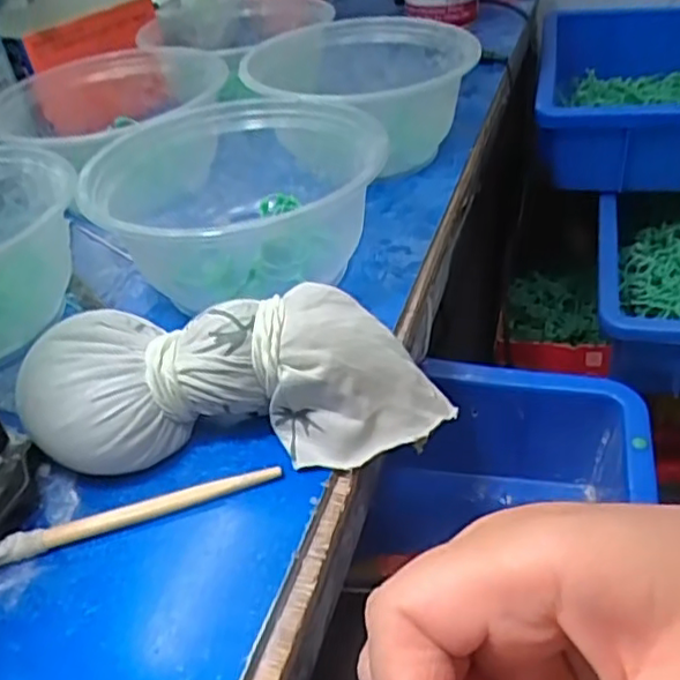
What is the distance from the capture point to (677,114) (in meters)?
0.537

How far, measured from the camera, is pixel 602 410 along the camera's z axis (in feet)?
1.212

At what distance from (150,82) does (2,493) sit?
1.026 feet

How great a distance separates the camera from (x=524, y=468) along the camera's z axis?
409mm

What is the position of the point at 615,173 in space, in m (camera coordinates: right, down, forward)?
(0.225, -0.135, 0.587)

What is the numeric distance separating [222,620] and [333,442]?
0.232 ft

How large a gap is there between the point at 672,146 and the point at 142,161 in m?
0.406

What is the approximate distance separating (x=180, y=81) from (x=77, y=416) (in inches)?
11.55

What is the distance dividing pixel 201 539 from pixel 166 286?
13.4 centimetres

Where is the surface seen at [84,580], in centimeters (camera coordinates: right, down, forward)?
(-8.1, 7.6, 23.0)

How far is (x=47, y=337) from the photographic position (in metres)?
0.254

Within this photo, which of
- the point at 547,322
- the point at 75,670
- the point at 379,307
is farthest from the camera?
the point at 547,322

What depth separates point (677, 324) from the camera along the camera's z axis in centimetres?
47.1

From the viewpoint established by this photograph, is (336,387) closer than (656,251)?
Yes

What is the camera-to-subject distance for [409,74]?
18.67 inches

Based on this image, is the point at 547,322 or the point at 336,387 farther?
the point at 547,322

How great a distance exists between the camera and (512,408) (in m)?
0.384

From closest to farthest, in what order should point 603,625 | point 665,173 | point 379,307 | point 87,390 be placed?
point 603,625, point 87,390, point 379,307, point 665,173

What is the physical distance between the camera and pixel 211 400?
0.252 meters

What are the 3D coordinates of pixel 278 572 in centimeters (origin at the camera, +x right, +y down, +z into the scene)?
(-1.9, 7.2, 22.3)

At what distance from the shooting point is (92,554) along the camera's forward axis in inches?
9.33

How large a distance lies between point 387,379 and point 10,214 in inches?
9.16

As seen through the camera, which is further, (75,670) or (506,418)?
(506,418)
